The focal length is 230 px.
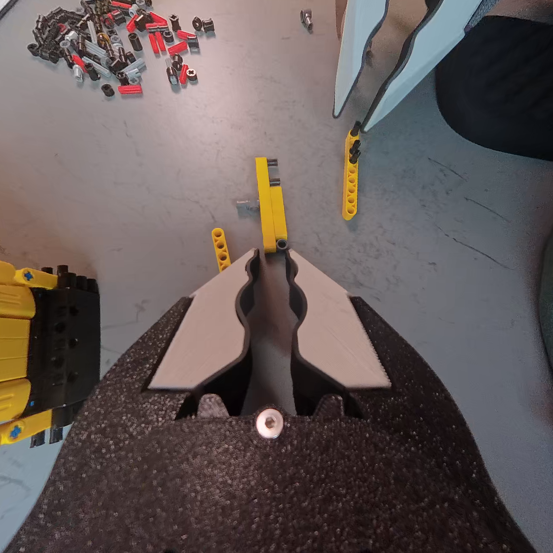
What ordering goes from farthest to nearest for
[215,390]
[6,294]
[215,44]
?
[215,44]
[6,294]
[215,390]

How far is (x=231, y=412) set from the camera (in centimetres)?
13.0

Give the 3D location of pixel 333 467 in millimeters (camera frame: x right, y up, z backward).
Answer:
(11, -37, -45)

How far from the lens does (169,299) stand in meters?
0.145

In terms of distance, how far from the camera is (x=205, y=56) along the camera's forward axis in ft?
0.627

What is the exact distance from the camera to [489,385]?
0.145 m

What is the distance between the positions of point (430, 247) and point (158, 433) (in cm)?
18.6

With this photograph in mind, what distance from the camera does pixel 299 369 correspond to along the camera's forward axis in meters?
0.073

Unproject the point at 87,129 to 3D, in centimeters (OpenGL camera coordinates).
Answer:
(-13.6, 10.6, -16.8)

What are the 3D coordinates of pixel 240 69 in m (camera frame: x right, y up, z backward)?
(-0.030, 0.170, -0.191)

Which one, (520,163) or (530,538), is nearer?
(530,538)

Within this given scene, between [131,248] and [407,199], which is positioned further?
[407,199]

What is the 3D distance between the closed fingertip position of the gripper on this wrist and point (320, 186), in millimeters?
64

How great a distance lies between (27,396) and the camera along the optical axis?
3.87 inches

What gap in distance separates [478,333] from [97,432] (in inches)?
7.89

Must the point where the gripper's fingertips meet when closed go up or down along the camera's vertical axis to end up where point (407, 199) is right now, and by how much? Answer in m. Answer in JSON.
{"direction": "up", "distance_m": 0.043}

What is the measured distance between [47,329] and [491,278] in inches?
10.51

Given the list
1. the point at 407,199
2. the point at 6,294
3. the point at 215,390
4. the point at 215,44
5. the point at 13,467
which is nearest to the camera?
the point at 215,390

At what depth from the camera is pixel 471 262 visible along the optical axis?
0.540ft

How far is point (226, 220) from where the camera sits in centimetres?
16.0

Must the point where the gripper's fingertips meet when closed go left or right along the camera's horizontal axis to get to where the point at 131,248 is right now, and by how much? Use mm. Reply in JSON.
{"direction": "left", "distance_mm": 94}

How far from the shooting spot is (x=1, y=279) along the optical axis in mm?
96

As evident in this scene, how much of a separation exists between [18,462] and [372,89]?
34.0 centimetres

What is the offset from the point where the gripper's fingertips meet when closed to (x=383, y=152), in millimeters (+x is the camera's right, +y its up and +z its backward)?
(84, 83, -29)

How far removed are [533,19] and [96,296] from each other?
456 mm

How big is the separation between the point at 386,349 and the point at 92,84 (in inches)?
10.42

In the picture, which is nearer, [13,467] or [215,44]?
[13,467]
